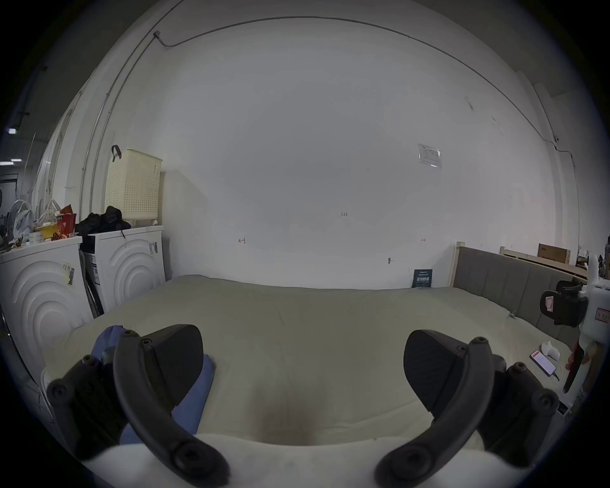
[request] Is point (432, 290) less than 56 inches from the camera?
(A) No
(B) Yes
[reply] B
[request] Which is nearer in depth, point (362, 388) or point (198, 141)?
(A) point (198, 141)
(B) point (362, 388)
[reply] B
[request] Where along the depth axis is point (215, 349), counting from the camera?
(A) 27.4 inches
(B) 42.1 inches
(C) 64.6 inches
(D) 17.8 inches
[reply] D
[request] Would you say point (382, 123) sits under 70 inches away from the camera?
(A) Yes
(B) No
[reply] A
[request] Tell me if point (444, 131) is beyond 70 inches from the camera.
(A) No
(B) Yes
[reply] A
